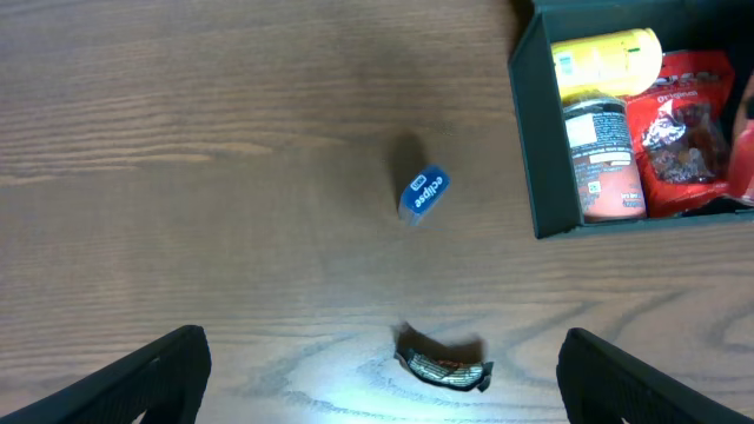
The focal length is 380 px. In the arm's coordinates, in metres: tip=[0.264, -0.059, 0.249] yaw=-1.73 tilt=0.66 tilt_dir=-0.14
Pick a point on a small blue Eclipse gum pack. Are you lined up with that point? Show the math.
Small blue Eclipse gum pack: pixel (422, 193)
Where the gripper would land if it went straight down: (380, 305)
Offset right in the picture ≈ 0.030 m
Offset up in the picture ≈ 0.085 m
Picture right, in the arm's axes = (cos(yaw), sin(yaw)) = (cos(-1.73), sin(-1.73)) = (-0.159, -0.987)
Picture up, in the arm's axes = (-sin(yaw), cos(yaw)) = (0.987, -0.159)
Move = offset right · picture right + offset up · picture up = 0.030 · (-0.159, -0.987) + 0.085 · (0.987, -0.159) = (0.079, -0.043) m
Target = tip + move = (0.264, -0.059) + (0.079, -0.043) = (0.343, -0.102) m
Distance to move = √(0.079² + (-0.043)²) = 0.090 m
Lined up (within 0.02 m)? 0.090 ≥ 0.02, so no
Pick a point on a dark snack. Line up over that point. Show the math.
Dark snack: pixel (464, 377)
Where the gripper would land if it went straight down: (380, 305)
Offset right in the picture ≈ 0.069 m
Offset up in the picture ≈ -0.055 m
Picture right, in the arm's axes = (cos(yaw), sin(yaw)) = (cos(-1.73), sin(-1.73)) = (-0.159, -0.987)
Picture up, in the arm's axes = (-sin(yaw), cos(yaw)) = (0.987, -0.159)
Move = offset right · picture right + offset up · picture up = 0.069 · (-0.159, -0.987) + (-0.055) · (0.987, -0.159) = (-0.065, -0.059) m
Target = tip + move = (0.264, -0.059) + (-0.065, -0.059) = (0.199, -0.118) m
Distance to move = √((-0.065)² + (-0.059)²) = 0.088 m
Lined up before the move (within 0.02 m)? 0.088 ≥ 0.02, so no
